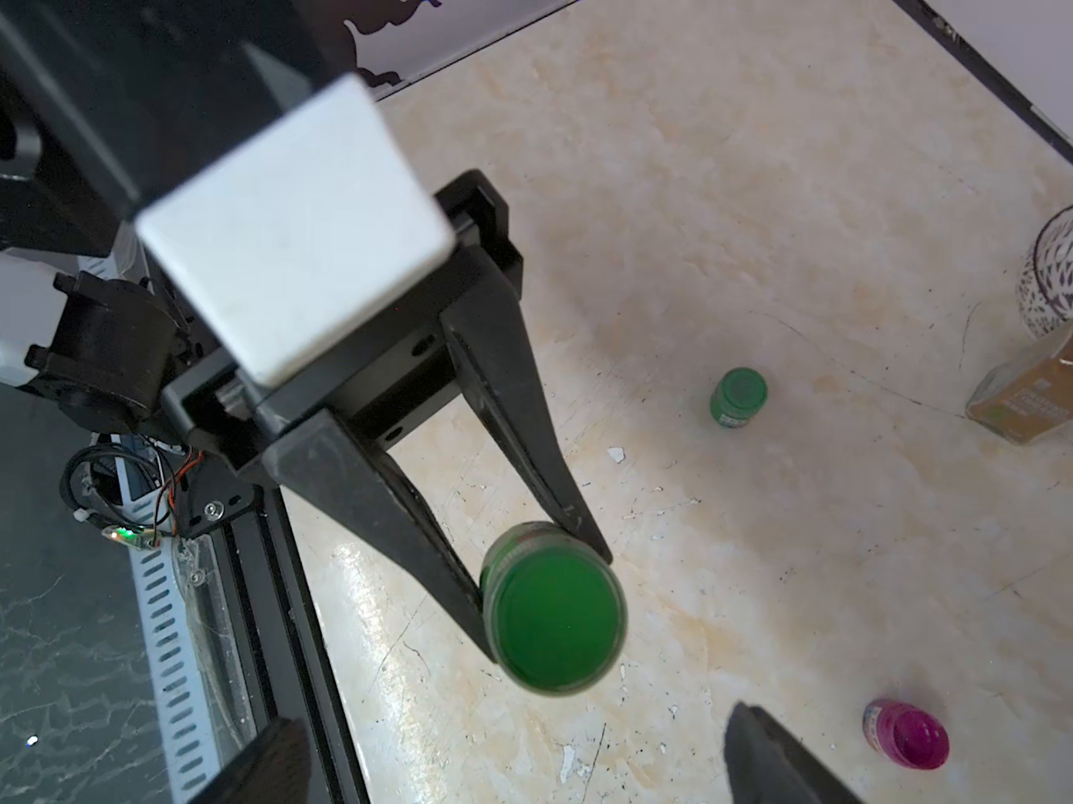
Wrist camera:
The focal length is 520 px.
[request] To keep a tool well away from the lid, on which side of the open pink jar should it wait, left or right in the image? Answer in JSON.
[reply] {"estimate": "right"}
[request] Knock the lid into the open pink jar: which way does the open pink jar go on camera, left or right? Answer in JSON.
[reply] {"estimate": "right"}
[request] If a background remover erased everything farther away than the nearer of the open pink jar and the lid, would the open pink jar be erased? Answer in JSON.
[reply] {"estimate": "yes"}
[request] With a depth crop keeping only points closer than some threshold, which of the lid or the open pink jar could be kept while the other is removed? Answer in JSON.
[reply] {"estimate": "the lid"}
